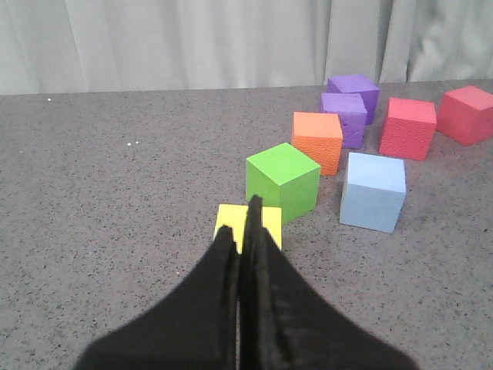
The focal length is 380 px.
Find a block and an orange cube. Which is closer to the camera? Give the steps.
Block: at (373, 189), depth ≈ 39.1 cm
Orange cube: at (317, 131), depth ≈ 47.6 cm
Compare the depths: 39.1 < 47.6
Closer: block
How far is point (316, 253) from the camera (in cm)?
39.4
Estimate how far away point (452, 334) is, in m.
0.33
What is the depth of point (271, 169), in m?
0.41
